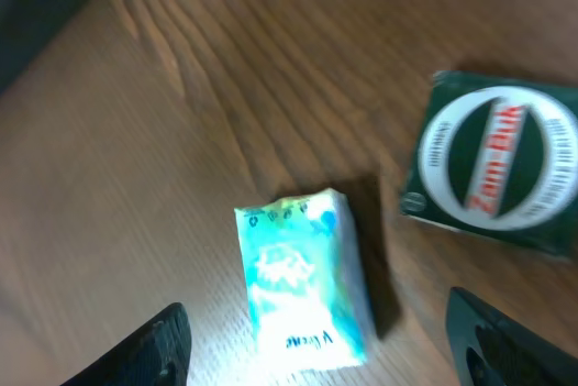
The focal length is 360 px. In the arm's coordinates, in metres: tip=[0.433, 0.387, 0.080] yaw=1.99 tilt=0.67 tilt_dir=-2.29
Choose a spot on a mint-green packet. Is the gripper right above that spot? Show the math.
Mint-green packet: pixel (306, 289)
Where the gripper would land: (348, 303)
Offset right in the picture ≈ -0.017 m
Offset up in the picture ≈ 0.005 m
Picture right, in the arm's axes = (cos(yaw), sin(yaw)) = (cos(1.99), sin(1.99)) = (-0.407, 0.913)
Picture up, in the arm's axes = (-sin(yaw), cos(yaw)) = (-0.913, -0.407)
Move = offset right * picture right + offset up * picture up = -0.017 * (-0.407, 0.913) + 0.005 * (-0.913, -0.407) = (0.002, -0.018) m
New position = tip + move = (0.433, 0.387) + (0.002, -0.018) = (0.435, 0.369) m
Distance to move = sqrt(0.002^2 + (-0.018)^2) = 0.018 m
Lined up (within 0.02 m)? 0.018 < 0.02, so yes
